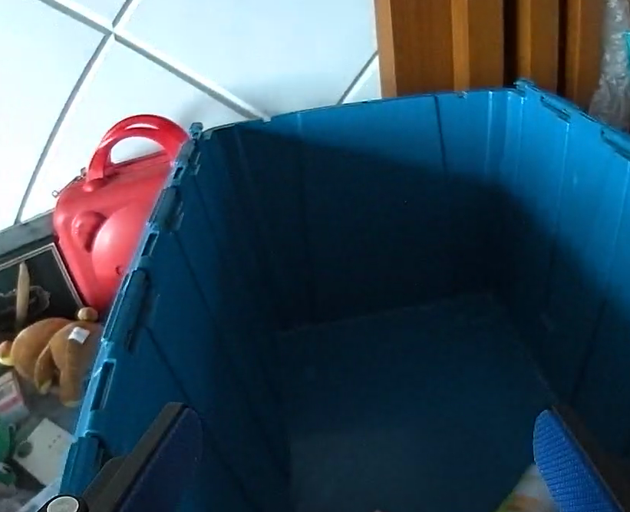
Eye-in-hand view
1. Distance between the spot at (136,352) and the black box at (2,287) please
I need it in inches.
approximately 22.7 in
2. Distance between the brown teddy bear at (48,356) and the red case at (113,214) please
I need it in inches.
approximately 8.1 in
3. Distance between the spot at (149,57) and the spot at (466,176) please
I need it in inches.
approximately 20.5 in
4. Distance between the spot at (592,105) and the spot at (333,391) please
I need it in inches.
approximately 31.6 in
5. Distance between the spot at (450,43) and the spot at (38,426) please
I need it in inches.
approximately 33.6 in
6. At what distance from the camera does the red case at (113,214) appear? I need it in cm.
approximately 60.1 cm
